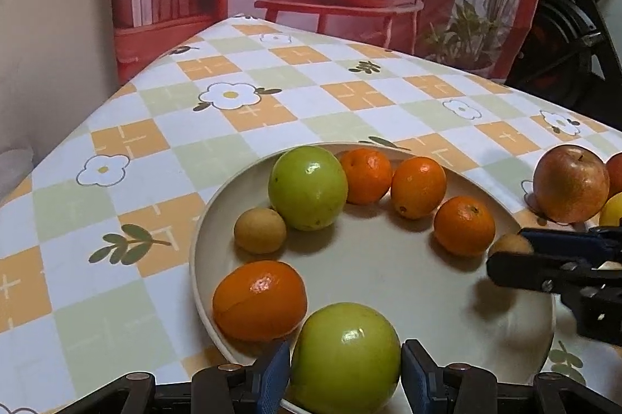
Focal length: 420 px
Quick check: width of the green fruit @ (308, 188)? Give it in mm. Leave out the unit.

45

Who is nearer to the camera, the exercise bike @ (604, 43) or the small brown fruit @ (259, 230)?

small brown fruit

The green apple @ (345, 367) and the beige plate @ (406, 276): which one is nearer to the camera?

green apple

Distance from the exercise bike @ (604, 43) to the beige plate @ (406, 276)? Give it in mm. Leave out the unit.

1365

